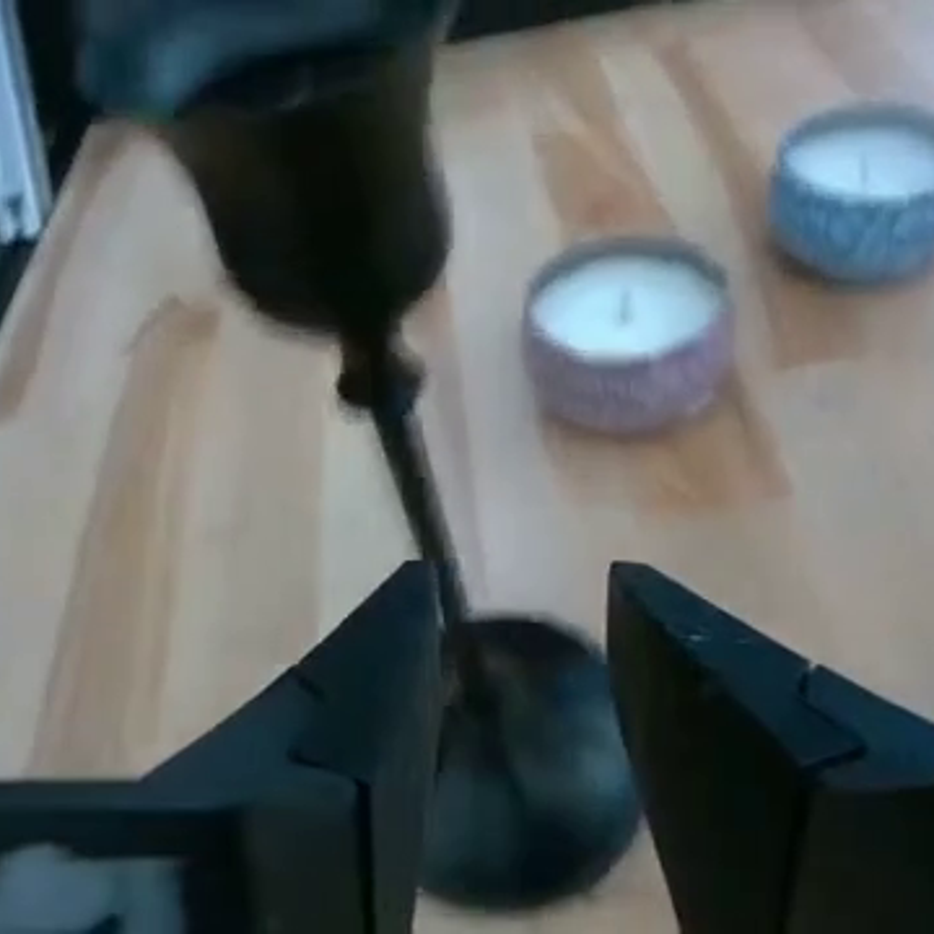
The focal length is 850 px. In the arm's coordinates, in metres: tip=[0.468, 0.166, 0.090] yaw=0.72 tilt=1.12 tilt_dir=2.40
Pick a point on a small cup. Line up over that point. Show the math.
Small cup: at (325, 180)
Where the gripper would land: (606, 848)
Error right in the image: about -0.009 m
Error up in the image: about 0.004 m
Image right, in the arm's axes = (cos(yaw), sin(yaw)) = (cos(0.72), sin(0.72)) = (0.752, 0.659)
Image up, in the arm's axes = (-sin(yaw), cos(yaw)) = (-0.659, 0.752)
Move = error right * image right + error up * image up = -0.009 * (0.752, 0.659) + 0.004 * (-0.659, 0.752) = (-0.009, -0.003) m
Target = tip + move = (0.468, 0.166) + (-0.009, -0.003) = (0.459, 0.163) m
Distance to move = sqrt((-0.009)^2 + (-0.003)^2) = 0.009 m
Lined up already (within 0.02 m)? 0.009 < 0.02, so yes
